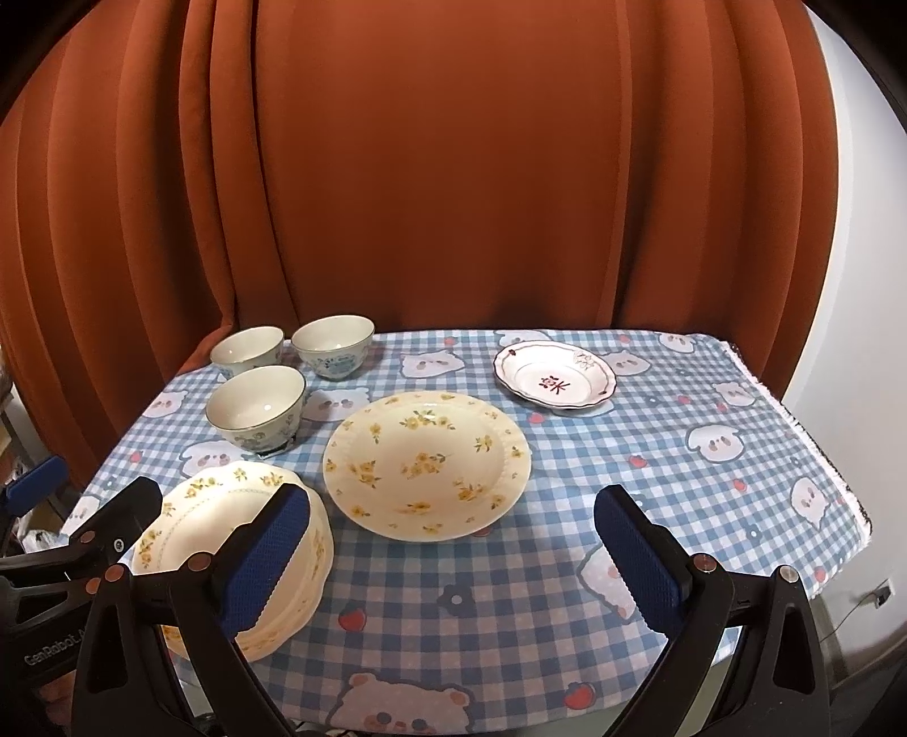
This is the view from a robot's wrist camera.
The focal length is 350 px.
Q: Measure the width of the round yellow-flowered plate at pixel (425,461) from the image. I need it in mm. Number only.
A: 199
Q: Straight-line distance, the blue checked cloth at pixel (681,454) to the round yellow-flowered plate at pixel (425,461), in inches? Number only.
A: 12.5
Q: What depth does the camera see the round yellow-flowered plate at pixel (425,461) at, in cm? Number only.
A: 36.1
